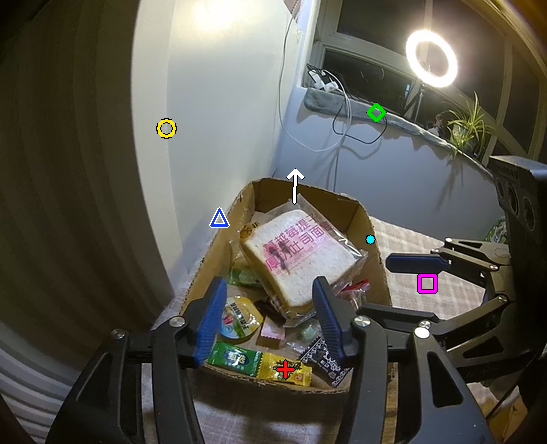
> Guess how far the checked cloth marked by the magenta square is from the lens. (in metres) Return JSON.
{"result_m": 0.262}
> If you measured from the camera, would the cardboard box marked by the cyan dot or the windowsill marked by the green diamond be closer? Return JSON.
{"result": "cardboard box"}
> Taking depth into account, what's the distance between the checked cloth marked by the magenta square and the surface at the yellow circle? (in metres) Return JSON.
{"result_m": 0.393}
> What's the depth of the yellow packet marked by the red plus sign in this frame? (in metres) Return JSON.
{"result_m": 0.147}
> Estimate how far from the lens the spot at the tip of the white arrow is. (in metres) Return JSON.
{"result_m": 0.773}
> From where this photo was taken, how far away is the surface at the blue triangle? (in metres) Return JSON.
{"result_m": 0.320}
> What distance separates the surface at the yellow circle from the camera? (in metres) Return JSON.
{"result_m": 0.124}
